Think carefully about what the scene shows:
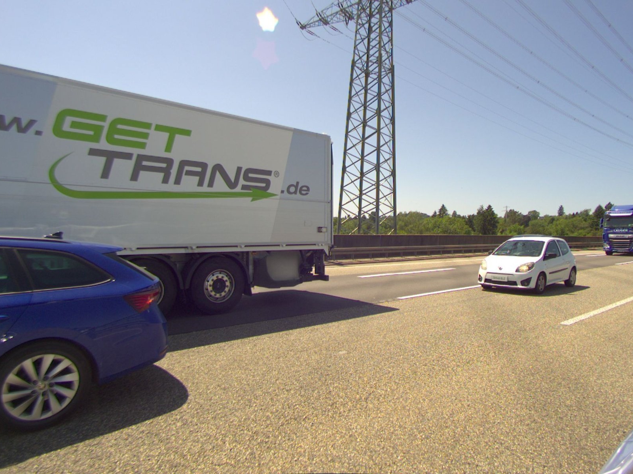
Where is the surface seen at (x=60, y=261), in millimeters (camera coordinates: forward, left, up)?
(3307, 2088, -194)

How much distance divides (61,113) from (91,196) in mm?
1194

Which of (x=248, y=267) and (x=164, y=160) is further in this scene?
(x=248, y=267)

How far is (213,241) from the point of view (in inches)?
284

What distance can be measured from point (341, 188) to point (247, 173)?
4906cm

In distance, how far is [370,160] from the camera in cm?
6005

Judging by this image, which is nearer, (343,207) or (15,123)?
(15,123)

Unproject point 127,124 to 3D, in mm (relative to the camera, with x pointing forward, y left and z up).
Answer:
(6324, 2989, 1718)

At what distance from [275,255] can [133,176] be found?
342cm

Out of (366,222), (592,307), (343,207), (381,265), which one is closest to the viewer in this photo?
(592,307)

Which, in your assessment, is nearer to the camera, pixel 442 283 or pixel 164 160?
pixel 164 160

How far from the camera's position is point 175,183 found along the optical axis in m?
6.76

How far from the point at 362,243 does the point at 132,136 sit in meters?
17.0

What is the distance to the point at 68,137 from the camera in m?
5.83

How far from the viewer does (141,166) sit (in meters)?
6.45

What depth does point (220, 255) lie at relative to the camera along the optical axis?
7803 millimetres

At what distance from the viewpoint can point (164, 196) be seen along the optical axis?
21.8ft

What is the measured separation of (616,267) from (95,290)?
70.0 feet

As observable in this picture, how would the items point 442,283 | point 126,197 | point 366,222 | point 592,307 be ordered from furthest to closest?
1. point 366,222
2. point 442,283
3. point 592,307
4. point 126,197

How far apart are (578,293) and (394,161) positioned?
162 ft

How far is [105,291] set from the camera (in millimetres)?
3440

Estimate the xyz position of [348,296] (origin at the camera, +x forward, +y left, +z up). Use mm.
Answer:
(9348, -764, -1368)

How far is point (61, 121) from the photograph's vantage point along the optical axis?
5.78 meters
